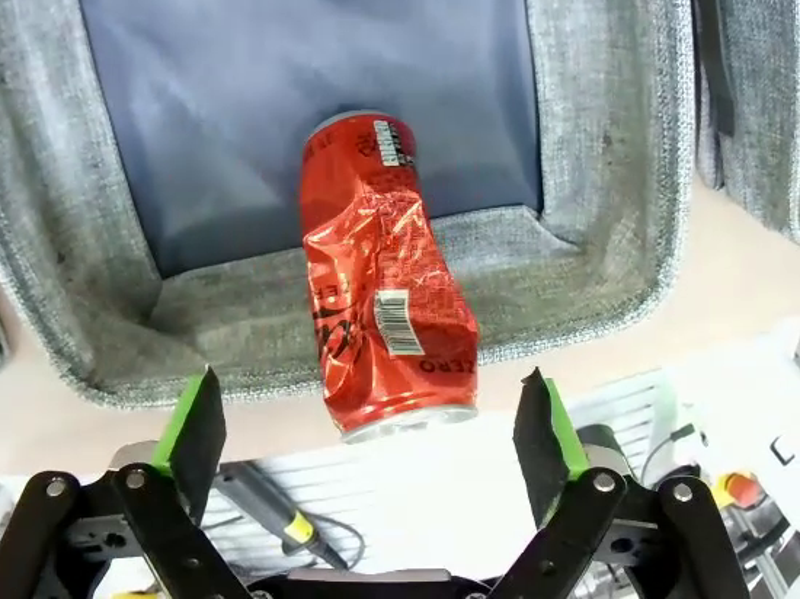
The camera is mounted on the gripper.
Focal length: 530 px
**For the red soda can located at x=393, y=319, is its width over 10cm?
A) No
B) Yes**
A

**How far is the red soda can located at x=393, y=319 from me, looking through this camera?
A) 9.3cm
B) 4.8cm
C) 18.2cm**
C

